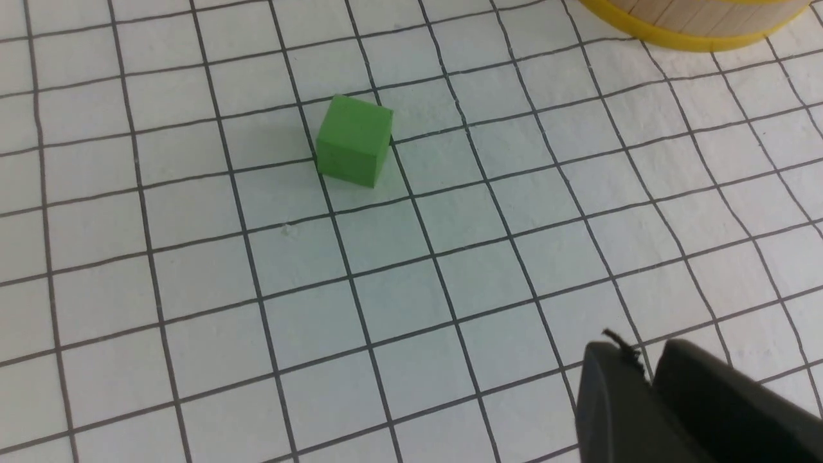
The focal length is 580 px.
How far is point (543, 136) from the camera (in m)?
0.387
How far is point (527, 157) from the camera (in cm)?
38.0
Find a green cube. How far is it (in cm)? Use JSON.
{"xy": [355, 140], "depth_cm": 32.9}
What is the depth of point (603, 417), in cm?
9.7
